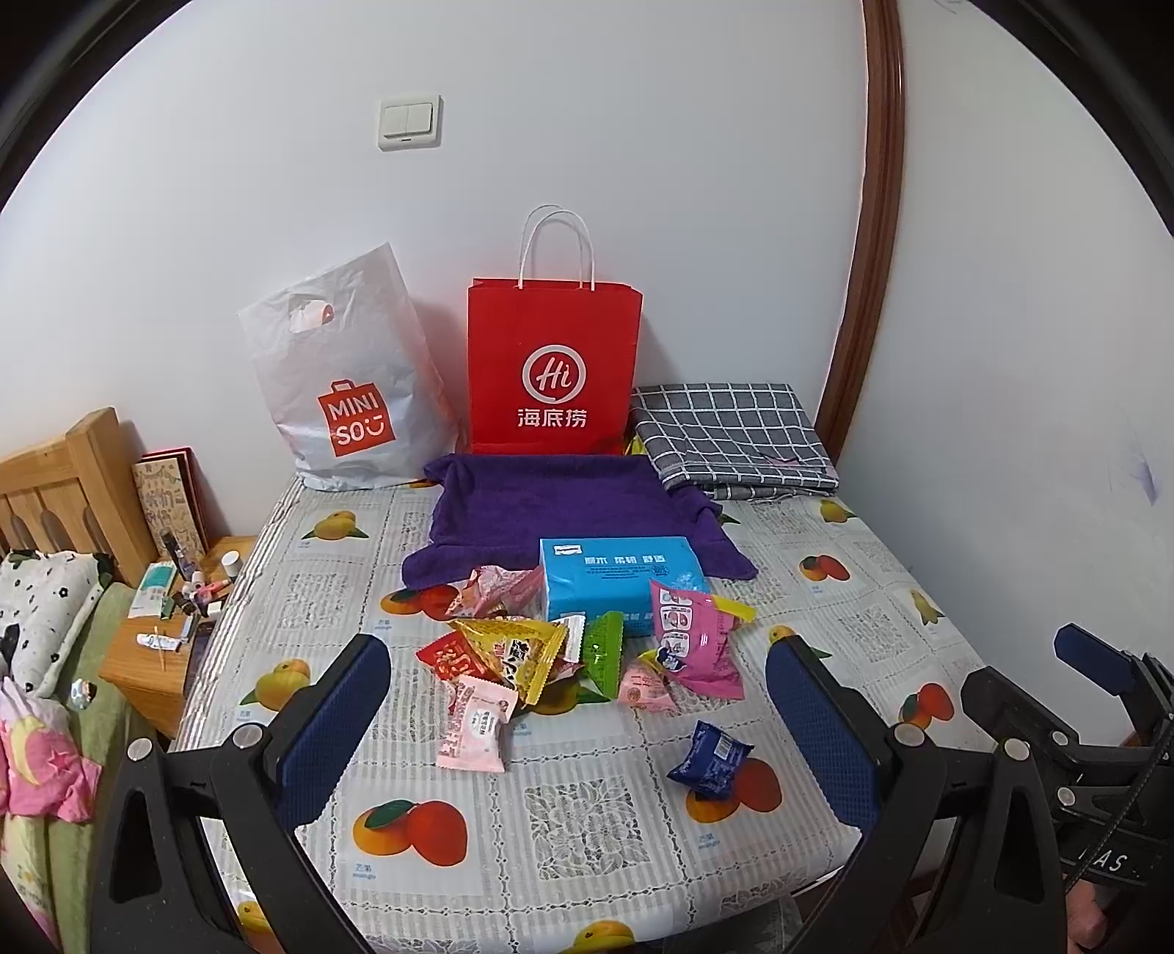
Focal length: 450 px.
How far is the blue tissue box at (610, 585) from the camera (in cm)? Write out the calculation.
True span ≈ 15.4 cm
Endpoints: (544, 587), (707, 584)
Span in the image = √((707 − 544)² + (587 − 584)²) = 163 px
Distance = focal length × true span / span in the image = 450 × 15.4 / 163 = 42.5 cm
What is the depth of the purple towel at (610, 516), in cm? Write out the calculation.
True span ≈ 35.0 cm
Endpoints: (433, 521), (719, 513)
Span in the image = √((719 − 433)² + (521 − 513)²) = 286 px
Distance = focal length × true span / span in the image = 450 × 35.0 / 286 = 55.1 cm
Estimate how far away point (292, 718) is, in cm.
6.8
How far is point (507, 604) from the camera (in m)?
0.40
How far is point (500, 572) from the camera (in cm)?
40.3
